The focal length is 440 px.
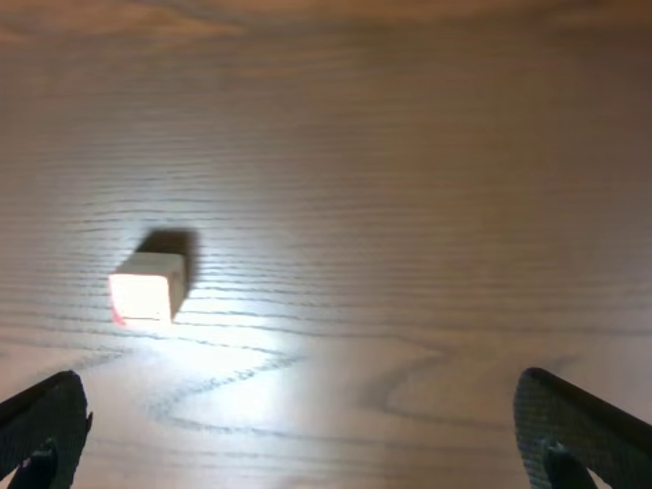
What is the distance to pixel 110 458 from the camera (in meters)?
0.293

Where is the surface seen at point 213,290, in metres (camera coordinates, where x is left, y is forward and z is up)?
(0.065, 0.251, -0.026)

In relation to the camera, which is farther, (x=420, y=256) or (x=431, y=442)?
(x=431, y=442)

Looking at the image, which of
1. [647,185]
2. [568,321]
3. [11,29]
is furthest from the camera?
[568,321]

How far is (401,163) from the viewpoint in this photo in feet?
0.751

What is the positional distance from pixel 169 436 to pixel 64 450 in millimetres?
228

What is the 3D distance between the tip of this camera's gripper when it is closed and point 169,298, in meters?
0.147

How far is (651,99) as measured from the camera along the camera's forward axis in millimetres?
222

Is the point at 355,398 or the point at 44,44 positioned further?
the point at 355,398

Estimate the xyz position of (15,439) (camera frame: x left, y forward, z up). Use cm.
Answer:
(5.1, 6.9, -3.2)

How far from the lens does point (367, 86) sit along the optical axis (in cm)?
21.6

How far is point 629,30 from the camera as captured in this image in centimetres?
21.1

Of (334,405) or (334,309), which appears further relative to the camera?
(334,405)

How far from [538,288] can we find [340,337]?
11.5cm

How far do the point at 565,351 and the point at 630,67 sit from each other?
0.512ft

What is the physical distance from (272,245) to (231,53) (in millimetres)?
100

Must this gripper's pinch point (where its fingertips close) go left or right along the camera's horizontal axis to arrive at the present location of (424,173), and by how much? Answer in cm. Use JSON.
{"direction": "right", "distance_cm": 5.7}

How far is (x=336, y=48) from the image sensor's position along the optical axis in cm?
21.0

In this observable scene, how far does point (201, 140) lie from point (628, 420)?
203 mm

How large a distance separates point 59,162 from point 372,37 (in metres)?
0.173

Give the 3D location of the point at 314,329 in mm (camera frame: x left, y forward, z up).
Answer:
(7, 261, -50)

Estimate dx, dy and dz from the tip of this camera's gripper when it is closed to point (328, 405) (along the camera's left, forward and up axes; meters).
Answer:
(-0.008, 0.186, -0.068)

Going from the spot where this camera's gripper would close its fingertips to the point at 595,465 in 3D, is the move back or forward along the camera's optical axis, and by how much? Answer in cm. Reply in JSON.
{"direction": "back", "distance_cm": 2.0}

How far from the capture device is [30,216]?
233 millimetres

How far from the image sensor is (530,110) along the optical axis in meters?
0.222

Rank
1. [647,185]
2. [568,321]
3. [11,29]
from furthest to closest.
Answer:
[568,321], [647,185], [11,29]

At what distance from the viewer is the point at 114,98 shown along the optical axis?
0.214 metres
